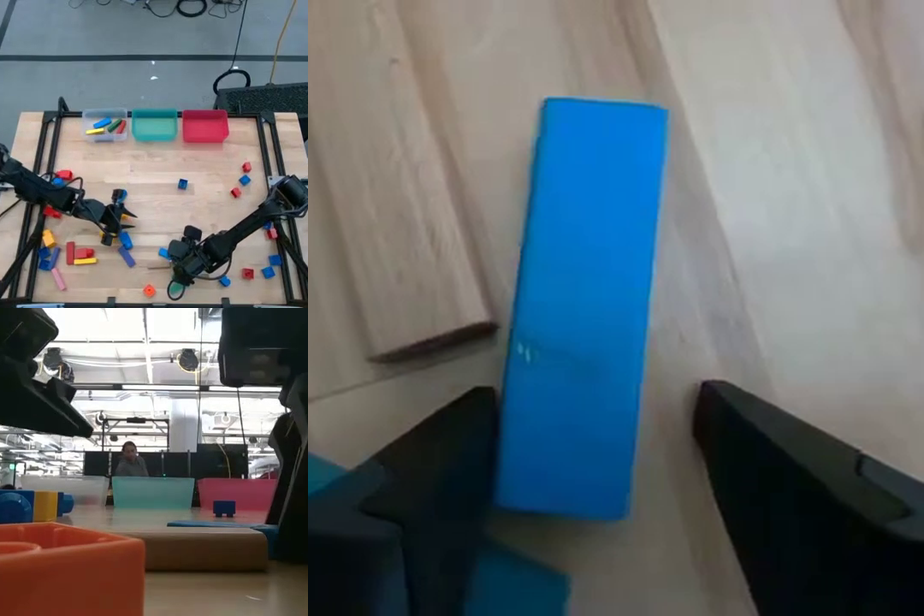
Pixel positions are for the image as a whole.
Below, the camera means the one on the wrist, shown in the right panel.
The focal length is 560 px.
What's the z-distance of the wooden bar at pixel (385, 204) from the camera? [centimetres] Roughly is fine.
About 10 cm.
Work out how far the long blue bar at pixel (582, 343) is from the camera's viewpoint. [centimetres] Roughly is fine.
Looks like 9 cm.
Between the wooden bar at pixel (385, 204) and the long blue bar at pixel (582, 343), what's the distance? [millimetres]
That's roughly 50 mm.
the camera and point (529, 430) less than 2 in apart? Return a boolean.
false
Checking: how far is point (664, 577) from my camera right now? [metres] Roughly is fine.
I'd say 0.10 m.
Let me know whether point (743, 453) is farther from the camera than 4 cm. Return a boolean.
true
